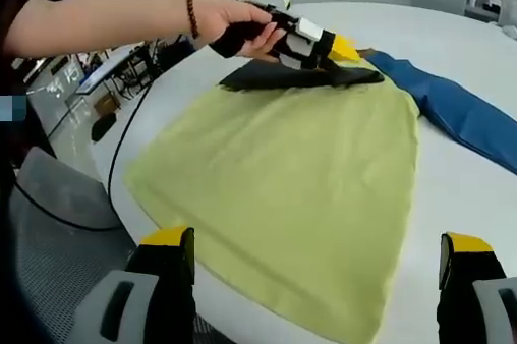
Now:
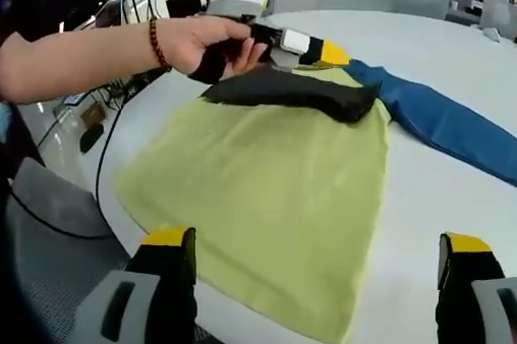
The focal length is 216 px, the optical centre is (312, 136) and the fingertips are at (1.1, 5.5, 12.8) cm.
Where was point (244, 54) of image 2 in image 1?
[264, 34]
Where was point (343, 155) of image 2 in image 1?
[371, 148]
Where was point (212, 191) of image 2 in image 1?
[230, 183]
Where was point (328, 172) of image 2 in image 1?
[354, 165]
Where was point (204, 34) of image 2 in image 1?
[231, 12]
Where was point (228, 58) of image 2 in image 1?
[247, 38]
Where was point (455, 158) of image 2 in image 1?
[484, 157]
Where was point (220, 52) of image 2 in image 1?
[240, 32]
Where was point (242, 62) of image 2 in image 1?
[261, 40]
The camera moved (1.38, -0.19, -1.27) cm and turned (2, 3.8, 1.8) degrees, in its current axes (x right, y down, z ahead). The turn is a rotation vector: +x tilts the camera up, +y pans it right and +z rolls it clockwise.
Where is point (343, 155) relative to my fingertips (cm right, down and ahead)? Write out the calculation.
In image 1: (371, 148)
Lens distortion: too large to triangulate
Depth ≈ 23.3 cm
Right of the camera = (x − centre x) × depth / focal length = (343 − 312) × 23.3 / 216 = 3.3 cm
Down from the camera = (y − centre y) × depth / focal length = (155 − 136) × 23.3 / 216 = 2.0 cm
Offset = (right, down, depth) − fingertips = (3.3, 2.0, 23.3) − (1.1, 5.5, 12.8) = (2.2, -3.5, 10.5) cm
Would the fingertips close on that exact spot? no
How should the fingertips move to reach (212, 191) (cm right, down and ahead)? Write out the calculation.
In image 1: (230, 183)
Lens distortion: too large to triangulate
Depth ≈ 21.0 cm
Right of the camera ≈ -10.9 cm
Down from the camera ≈ 6.0 cm
Offset = (right, down, depth) − fingertips = (-10.9, 6.0, 21.0) − (1.1, 5.5, 12.8) = (-12.0, 0.5, 8.2) cm
Would the fingertips close on that exact spot? no
